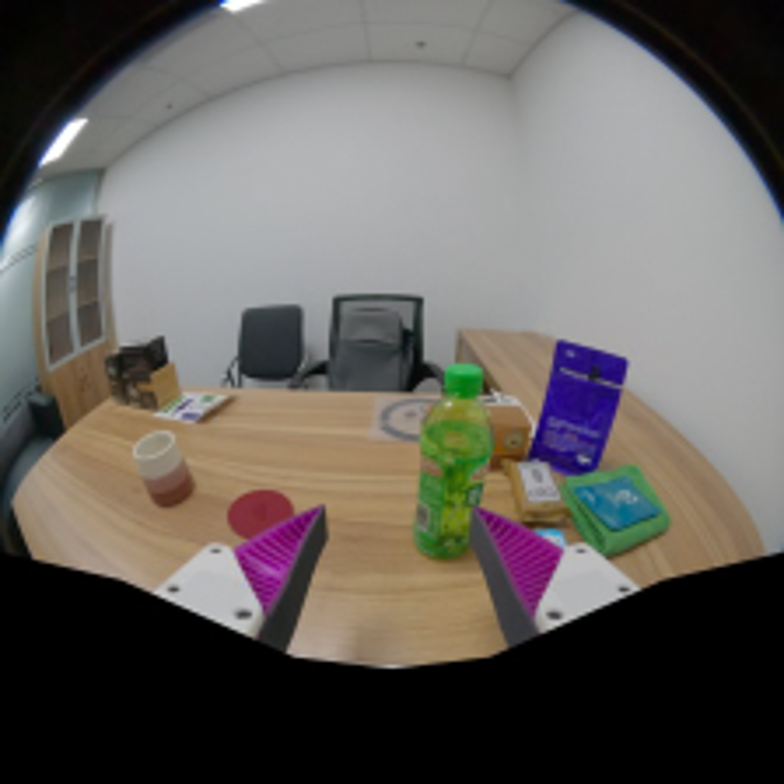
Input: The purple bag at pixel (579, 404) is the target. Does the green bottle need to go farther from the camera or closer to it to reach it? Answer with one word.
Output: Farther
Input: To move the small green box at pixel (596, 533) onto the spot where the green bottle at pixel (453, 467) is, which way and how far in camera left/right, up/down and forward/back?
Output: Left: 7.5 inches; up: 4.2 inches; back: 1.1 inches
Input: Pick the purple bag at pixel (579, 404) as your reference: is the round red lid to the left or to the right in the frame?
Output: Left
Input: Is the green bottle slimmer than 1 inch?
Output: No
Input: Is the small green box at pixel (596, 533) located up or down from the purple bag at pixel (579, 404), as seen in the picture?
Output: Down
